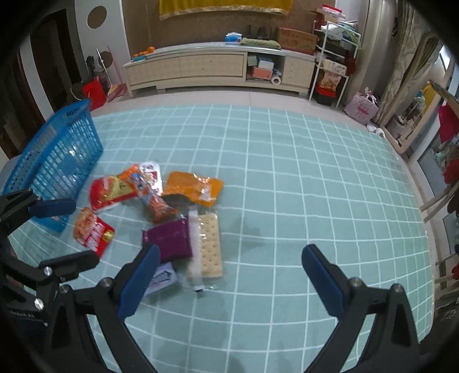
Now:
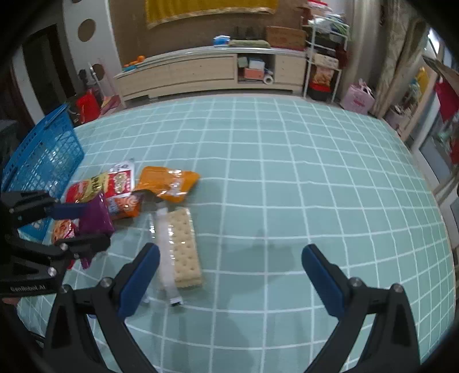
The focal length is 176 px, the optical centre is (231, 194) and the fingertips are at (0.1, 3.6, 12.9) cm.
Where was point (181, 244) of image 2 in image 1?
[208, 243]
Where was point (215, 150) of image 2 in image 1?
[234, 159]
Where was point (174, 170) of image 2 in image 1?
[201, 177]
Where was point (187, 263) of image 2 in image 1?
[212, 259]
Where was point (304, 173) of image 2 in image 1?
[308, 186]
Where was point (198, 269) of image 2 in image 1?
[220, 265]
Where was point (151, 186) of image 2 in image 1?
[181, 190]
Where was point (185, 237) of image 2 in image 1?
[212, 238]
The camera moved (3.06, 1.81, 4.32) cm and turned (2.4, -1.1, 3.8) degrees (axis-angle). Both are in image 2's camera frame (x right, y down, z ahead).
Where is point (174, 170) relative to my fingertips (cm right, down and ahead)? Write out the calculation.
In image 1: (201, 177)
Lens distortion: small
With the camera's turn undone = (201, 177) rotated by (-2.4, 1.1, -3.8) degrees = (204, 186)
Parallax in x = 204 - 174 = 30 px
Pixels from centre = 204 - 231 = -27 px
Depth = (focal length × move right - pixels from centre × move ahead) / parallax = (176 × 3.06 - (-27) × 4.32) / 30 = (538.56 - (-116.64)) / 30 = 655.2 / 30 = 21.8 cm
Right of the camera ≈ -7.3 cm
Down from the camera ≈ -3.1 cm
From the fingertips = (right, down, depth) - fingertips = (-7.3, -3.1, 21.8) - (0.1, 3.6, 12.9) = (-7.4, -6.7, 8.9) cm
Between the fingers? no
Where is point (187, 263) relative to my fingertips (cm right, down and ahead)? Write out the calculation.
In image 1: (212, 259)
Lens distortion: too large to triangulate
Depth ≈ 14.7 cm
Right of the camera ≈ -4.0 cm
Down from the camera ≈ 6.2 cm
From the fingertips = (right, down, depth) - fingertips = (-4.0, 6.2, 14.7) - (0.1, 3.6, 12.9) = (-4.1, 2.6, 1.8) cm
Between the fingers? no
